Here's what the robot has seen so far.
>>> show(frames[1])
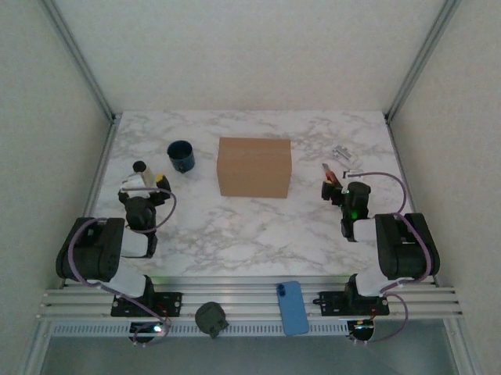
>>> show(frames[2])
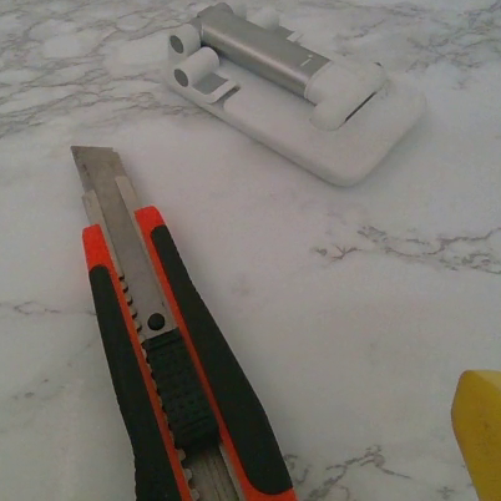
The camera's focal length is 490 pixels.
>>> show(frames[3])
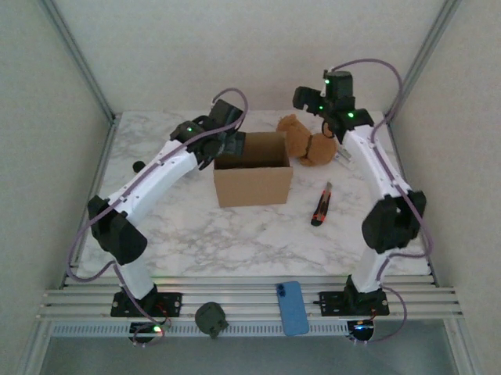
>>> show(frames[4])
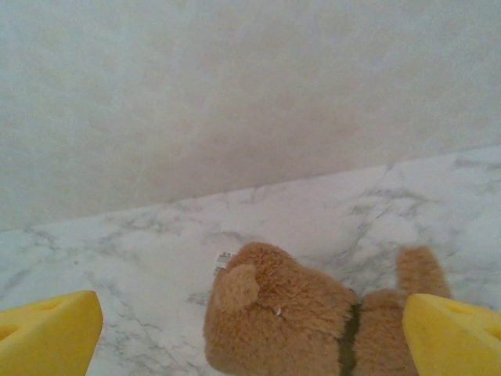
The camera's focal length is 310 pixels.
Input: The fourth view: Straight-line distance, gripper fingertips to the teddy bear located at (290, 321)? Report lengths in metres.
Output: Looks like 0.172 metres.
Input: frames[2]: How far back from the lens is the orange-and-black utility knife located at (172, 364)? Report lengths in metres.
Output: 0.138 metres.
